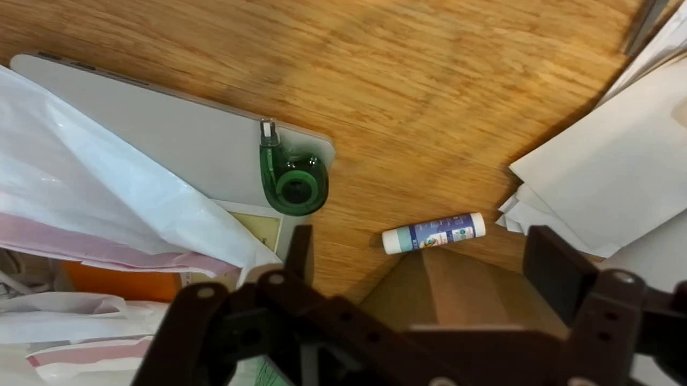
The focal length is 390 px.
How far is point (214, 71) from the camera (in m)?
0.27
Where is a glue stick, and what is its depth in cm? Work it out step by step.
Pixel: (433, 234)
Edge pixels: (382, 244), (484, 223)
Apparent size = sqrt((484 - 382)^2 + (244 - 223)^2) = 104 px
Actual size ≈ 9.5 cm
Distance = focal length * actual size / apparent size = 390 * 9.5 / 104 = 35.6 cm
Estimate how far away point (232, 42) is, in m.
0.26
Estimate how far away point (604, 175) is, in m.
0.33
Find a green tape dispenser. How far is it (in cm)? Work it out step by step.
Pixel: (297, 185)
Edge pixels: (260, 168), (326, 168)
Apparent size = 326 - 260 = 66 px
Actual size ≈ 4.8 cm
Distance = focal length * actual size / apparent size = 390 * 4.8 / 66 = 28.4 cm
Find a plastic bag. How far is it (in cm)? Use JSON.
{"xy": [107, 166], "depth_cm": 28.5}
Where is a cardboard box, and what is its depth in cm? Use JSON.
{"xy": [456, 295], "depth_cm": 36.1}
